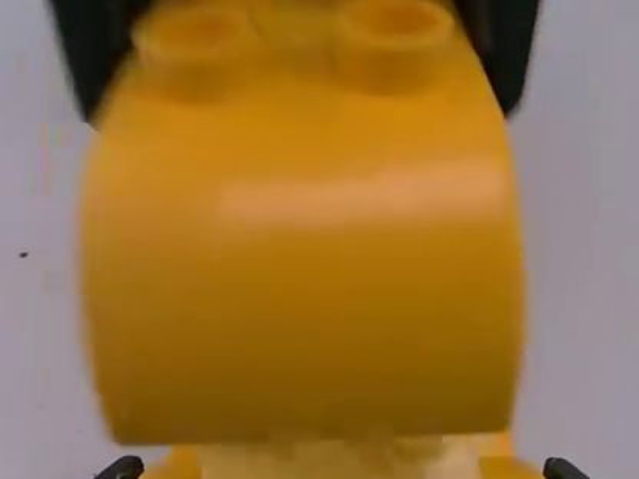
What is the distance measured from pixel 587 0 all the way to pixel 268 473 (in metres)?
0.183

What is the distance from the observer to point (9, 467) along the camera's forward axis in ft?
0.362

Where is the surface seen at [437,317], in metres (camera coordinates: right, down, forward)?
(0.009, 0.006, 0.048)

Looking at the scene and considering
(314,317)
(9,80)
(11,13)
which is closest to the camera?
(314,317)

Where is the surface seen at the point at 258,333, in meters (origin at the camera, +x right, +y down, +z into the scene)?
(-0.005, 0.008, 0.049)

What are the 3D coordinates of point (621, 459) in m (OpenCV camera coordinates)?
(0.054, 0.039, 0.103)

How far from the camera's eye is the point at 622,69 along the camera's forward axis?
0.551ft

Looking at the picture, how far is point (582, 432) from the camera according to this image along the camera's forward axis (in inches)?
4.20

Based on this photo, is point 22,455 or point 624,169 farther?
point 624,169

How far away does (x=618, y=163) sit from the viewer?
0.481ft

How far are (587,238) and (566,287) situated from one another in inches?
0.59

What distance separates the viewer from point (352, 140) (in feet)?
0.166

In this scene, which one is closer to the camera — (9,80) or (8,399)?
(8,399)

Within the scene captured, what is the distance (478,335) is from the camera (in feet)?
0.159

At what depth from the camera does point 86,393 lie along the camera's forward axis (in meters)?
0.118

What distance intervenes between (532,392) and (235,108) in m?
0.086

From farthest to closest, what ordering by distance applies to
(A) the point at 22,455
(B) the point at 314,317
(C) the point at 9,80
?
(C) the point at 9,80 → (A) the point at 22,455 → (B) the point at 314,317

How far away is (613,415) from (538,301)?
0.027 meters

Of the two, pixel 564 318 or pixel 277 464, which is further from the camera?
pixel 564 318

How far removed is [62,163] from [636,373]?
0.145m

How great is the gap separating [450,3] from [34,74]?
0.157 metres

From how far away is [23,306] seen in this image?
0.133 metres

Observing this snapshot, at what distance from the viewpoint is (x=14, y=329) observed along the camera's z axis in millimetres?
129
